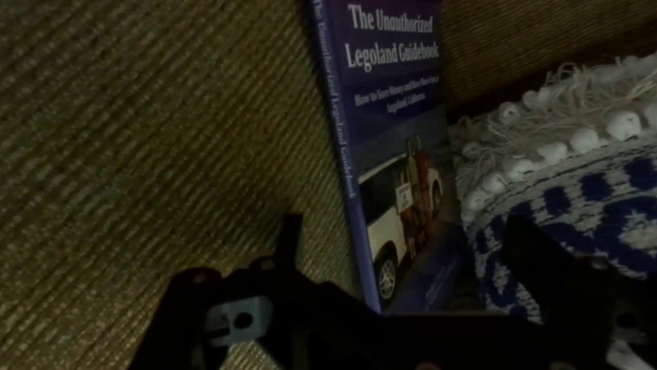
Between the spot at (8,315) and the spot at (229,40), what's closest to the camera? spot at (8,315)
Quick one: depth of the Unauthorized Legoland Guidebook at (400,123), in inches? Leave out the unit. 8.5
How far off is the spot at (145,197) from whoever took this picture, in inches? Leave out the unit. 4.8
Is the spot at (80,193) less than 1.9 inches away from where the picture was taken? no
